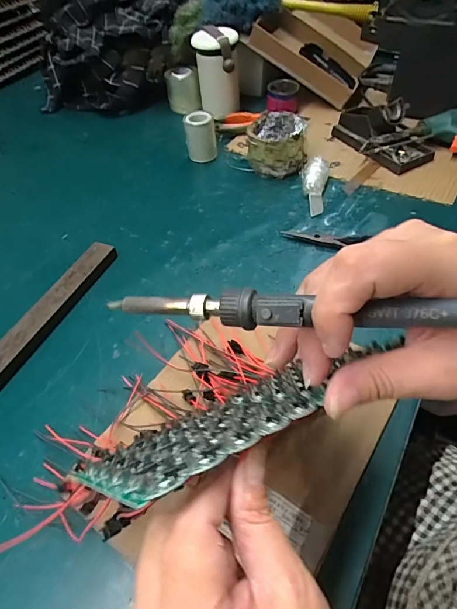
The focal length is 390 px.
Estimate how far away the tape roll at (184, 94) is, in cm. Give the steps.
Edges: (177, 67), (185, 115)
Real size ~ 9.4 cm
Size in the image = sqrt((185 - 177)**2 + (115 - 67)**2) = 49 px
Distance = focal length * real size / size in the image = 390 * 9.4 / 49 = 74.8 cm
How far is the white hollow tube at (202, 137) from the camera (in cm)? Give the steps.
Edges: (197, 110), (204, 163)
Real size ~ 8.5 cm
Size in the image = sqrt((204 - 197)**2 + (163 - 110)**2) = 53 px
Distance = focal length * real size / size in the image = 390 * 8.5 / 53 = 62.5 cm
